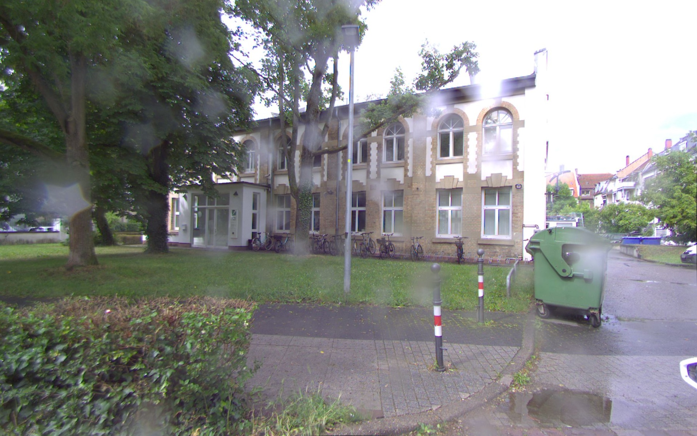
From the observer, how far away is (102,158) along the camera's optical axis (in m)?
12.3

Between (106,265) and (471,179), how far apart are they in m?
14.1

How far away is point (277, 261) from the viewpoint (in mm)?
11090

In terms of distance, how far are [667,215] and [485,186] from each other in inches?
690

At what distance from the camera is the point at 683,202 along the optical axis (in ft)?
72.6

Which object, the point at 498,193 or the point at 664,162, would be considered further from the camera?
the point at 664,162

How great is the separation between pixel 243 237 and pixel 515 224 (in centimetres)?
1428

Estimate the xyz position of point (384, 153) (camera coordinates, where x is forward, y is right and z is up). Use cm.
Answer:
(1914, 176, 346)

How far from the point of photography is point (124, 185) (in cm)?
1278

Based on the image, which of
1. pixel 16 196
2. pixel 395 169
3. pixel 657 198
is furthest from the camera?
pixel 657 198

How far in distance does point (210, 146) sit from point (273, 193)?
24.5ft

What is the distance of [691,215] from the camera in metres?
22.3

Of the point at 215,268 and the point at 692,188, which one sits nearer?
the point at 215,268

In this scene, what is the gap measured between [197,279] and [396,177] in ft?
41.0

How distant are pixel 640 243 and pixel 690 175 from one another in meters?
5.15

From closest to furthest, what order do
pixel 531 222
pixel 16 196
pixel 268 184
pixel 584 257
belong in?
1. pixel 584 257
2. pixel 16 196
3. pixel 531 222
4. pixel 268 184

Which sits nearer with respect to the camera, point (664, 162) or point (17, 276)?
point (17, 276)

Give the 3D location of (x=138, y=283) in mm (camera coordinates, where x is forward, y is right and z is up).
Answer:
(7028, -4188, -1182)

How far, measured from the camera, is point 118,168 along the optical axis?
504 inches

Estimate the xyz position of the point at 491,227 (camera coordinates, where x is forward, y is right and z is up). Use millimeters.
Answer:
(16714, 6570, -299)

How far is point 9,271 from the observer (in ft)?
25.2

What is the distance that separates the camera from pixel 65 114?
8.13m

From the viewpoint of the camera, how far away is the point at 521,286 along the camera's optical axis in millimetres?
7631
